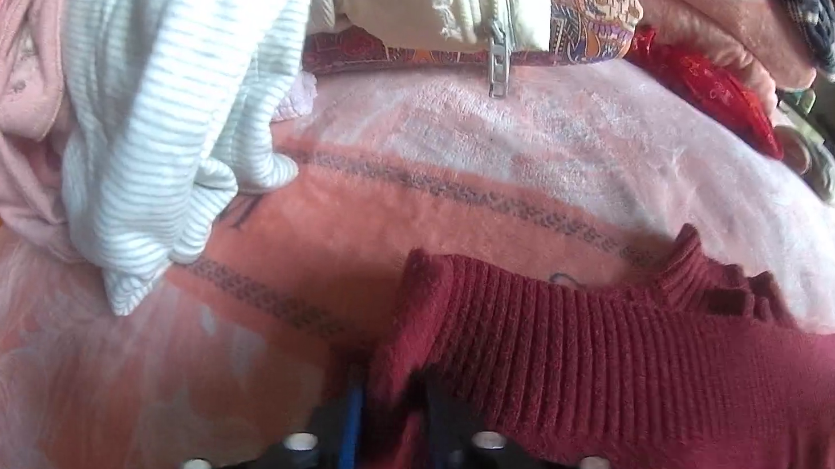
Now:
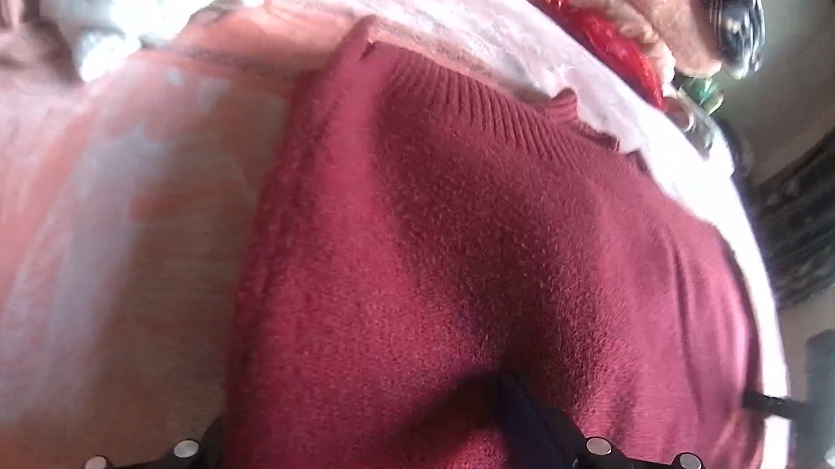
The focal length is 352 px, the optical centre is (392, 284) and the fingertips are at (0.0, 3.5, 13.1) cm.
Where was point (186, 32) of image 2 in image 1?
[215, 239]
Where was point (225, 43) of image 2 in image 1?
[256, 260]
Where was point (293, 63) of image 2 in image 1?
[331, 299]
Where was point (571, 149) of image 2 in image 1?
[686, 373]
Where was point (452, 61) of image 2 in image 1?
[540, 230]
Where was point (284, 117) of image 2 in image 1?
[323, 403]
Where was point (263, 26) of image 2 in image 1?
[296, 224]
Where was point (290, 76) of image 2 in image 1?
[327, 328]
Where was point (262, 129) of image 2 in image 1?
[297, 421]
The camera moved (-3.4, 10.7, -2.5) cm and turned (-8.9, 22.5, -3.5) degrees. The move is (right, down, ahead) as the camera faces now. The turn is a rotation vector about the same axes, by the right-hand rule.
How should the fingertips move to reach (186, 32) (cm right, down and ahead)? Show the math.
In image 1: (215, 239)
Lens distortion: too large to triangulate
Depth ≈ 15.9 cm
Right of the camera ≈ -13.8 cm
Down from the camera ≈ -17.0 cm
Offset = (right, down, depth) - fingertips = (-13.8, -17.0, 15.9) - (0.0, 3.5, 13.1) = (-13.8, -20.5, 2.8) cm
Between the fingers? no
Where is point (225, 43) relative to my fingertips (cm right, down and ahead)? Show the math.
In image 1: (256, 260)
Lens distortion: too large to triangulate
Depth ≈ 16.3 cm
Right of the camera ≈ -10.5 cm
Down from the camera ≈ -15.2 cm
Offset = (right, down, depth) - fingertips = (-10.5, -15.2, 16.3) - (0.0, 3.5, 13.1) = (-10.5, -18.7, 3.2) cm
Between the fingers? no
